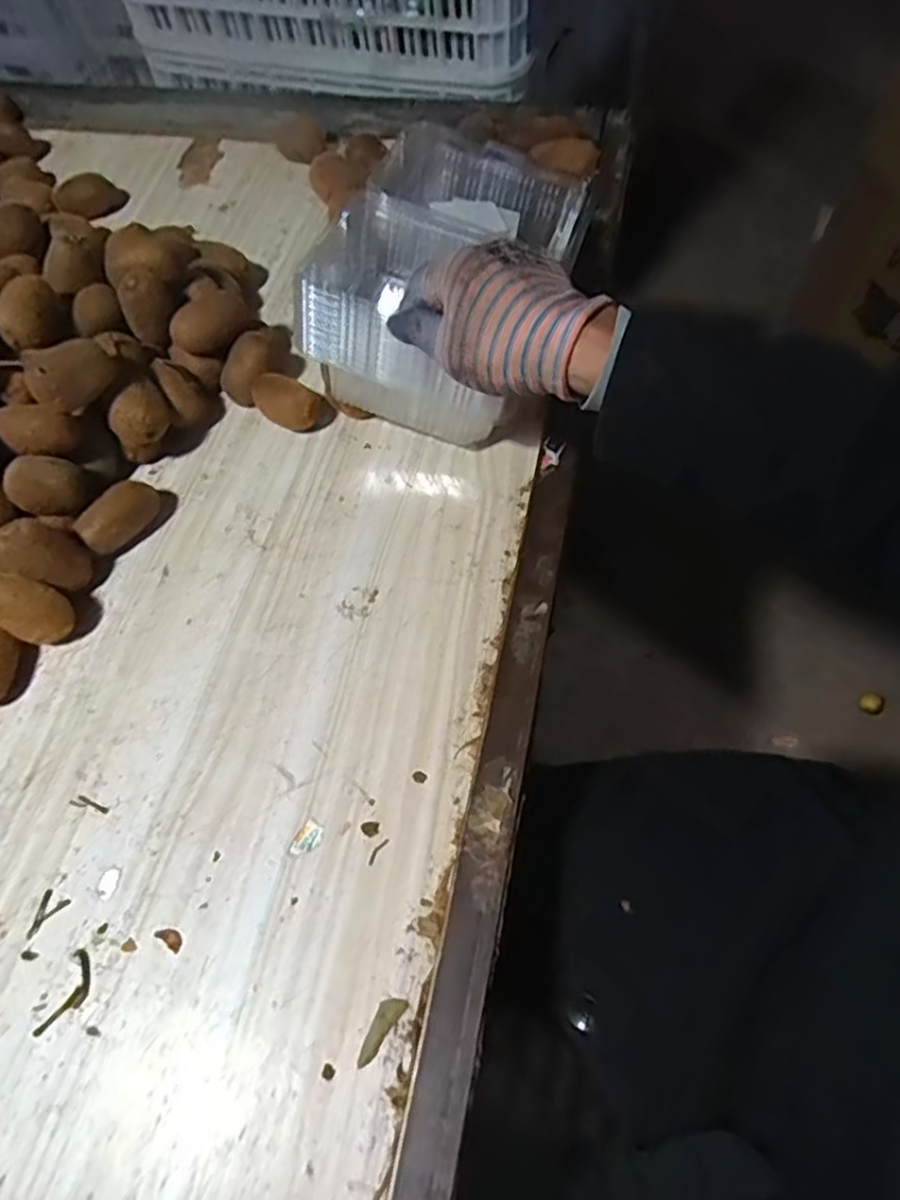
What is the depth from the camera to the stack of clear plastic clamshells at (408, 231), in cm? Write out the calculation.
Edges: (490, 142), (377, 418)
True size across the line of sight ≈ 23.6 cm
Size in the image = √((490 - 377)² + (418 - 142)²) = 298 px
Focal length ≈ 680 px
Depth = focal length × true size / size in the image = 680 × 23.6 / 298 = 53.9 cm
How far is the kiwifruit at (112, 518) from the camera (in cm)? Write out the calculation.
Edges: (87, 548), (154, 488)
True size across the line of sight ≈ 6.9 cm
Size in the image = √((154 - 87)² + (548 - 488)²) = 90 px
Depth = focal length × true size / size in the image = 680 × 6.9 / 90 = 52.1 cm
